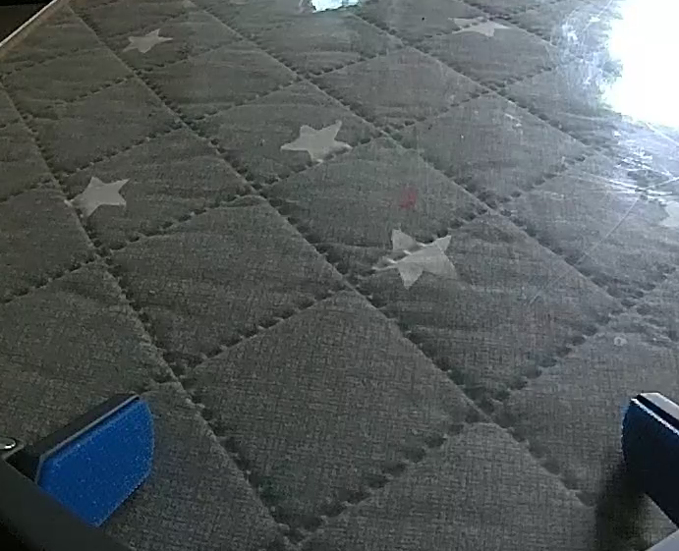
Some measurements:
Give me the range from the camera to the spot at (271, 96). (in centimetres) 26.9
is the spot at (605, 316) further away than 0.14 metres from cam yes
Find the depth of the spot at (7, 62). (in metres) 0.313
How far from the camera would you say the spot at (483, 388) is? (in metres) 0.162
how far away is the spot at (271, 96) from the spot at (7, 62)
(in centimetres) 14.4
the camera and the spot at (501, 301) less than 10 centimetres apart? no
